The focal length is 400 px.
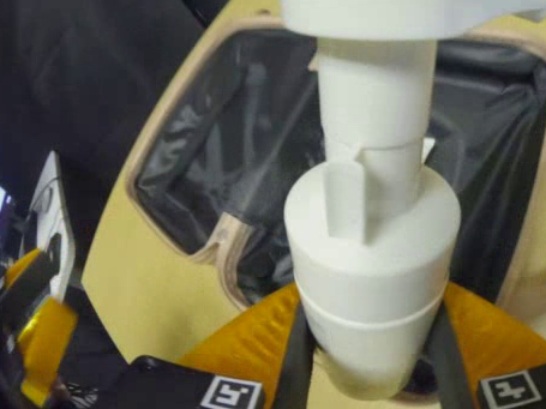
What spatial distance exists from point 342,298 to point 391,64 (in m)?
0.06

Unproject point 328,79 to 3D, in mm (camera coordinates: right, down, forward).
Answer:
(10, -26, 67)

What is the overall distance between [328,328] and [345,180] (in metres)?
0.06

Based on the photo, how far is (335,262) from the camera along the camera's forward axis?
0.284 ft

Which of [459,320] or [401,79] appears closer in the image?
[401,79]

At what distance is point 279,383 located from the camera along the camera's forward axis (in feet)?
0.30

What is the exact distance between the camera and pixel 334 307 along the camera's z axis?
0.325ft

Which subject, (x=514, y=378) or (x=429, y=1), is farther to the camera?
(x=514, y=378)

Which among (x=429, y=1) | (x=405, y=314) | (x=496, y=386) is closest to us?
(x=429, y=1)

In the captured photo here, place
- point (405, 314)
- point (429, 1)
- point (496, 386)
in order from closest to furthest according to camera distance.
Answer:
1. point (429, 1)
2. point (496, 386)
3. point (405, 314)

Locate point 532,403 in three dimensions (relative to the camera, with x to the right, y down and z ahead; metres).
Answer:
(0.049, 0.051, 0.059)

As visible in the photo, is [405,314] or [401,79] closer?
[401,79]

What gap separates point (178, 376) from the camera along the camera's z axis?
3.39 inches

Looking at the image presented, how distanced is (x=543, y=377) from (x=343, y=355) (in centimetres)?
6.6

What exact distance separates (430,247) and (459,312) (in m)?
0.04

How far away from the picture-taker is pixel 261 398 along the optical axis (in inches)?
3.15

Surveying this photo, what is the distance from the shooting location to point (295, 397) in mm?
95

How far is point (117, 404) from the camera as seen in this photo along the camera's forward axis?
74mm

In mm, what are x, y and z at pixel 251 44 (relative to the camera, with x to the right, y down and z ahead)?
(-33, -219, 449)

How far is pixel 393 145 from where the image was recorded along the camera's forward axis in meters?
0.07

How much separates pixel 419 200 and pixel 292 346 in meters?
0.06

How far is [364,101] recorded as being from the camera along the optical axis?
6.5 cm

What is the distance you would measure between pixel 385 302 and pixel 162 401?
0.199 feet
